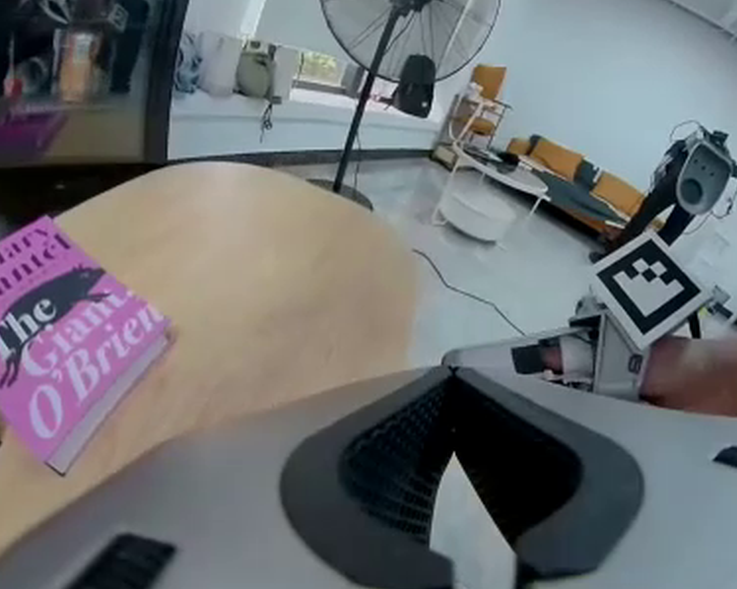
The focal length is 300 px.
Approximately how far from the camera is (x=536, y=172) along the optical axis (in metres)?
2.248

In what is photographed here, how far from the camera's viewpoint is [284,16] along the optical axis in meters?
1.088

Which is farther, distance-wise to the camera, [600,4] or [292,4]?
[600,4]

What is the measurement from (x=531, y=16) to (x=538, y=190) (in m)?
2.506

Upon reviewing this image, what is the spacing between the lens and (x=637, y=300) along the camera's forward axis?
13.7cm

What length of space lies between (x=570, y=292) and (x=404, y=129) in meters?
1.693

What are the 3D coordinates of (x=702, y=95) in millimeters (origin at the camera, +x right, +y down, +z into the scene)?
(3051, -1713, 1200)

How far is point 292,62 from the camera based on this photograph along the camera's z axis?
115.1 cm

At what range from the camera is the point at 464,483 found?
671 millimetres

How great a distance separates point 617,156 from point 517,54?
5.145 feet

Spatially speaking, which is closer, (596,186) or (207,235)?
(207,235)

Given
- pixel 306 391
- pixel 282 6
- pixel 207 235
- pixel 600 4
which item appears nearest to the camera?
pixel 306 391

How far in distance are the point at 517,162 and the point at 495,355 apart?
1734 millimetres

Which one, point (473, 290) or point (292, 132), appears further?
point (292, 132)

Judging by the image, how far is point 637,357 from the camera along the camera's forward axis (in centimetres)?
13.5

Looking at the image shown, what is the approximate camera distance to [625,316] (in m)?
0.139

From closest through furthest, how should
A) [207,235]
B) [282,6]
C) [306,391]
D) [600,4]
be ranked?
[306,391]
[207,235]
[282,6]
[600,4]

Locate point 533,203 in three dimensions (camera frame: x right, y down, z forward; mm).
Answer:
(1569, -837, 2465)

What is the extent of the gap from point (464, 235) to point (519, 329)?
70.1 centimetres

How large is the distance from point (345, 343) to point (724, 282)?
3761 mm

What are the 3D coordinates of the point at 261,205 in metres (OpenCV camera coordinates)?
(-0.183, -0.139, 0.489)

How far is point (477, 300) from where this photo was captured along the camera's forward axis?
1.195m

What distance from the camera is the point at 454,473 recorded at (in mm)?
688
